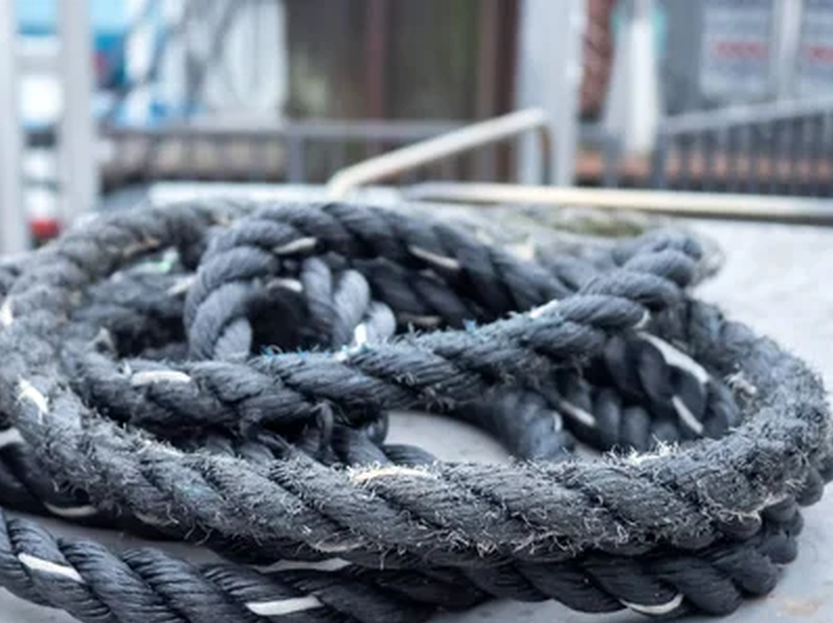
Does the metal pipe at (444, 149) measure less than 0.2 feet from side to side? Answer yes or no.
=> yes
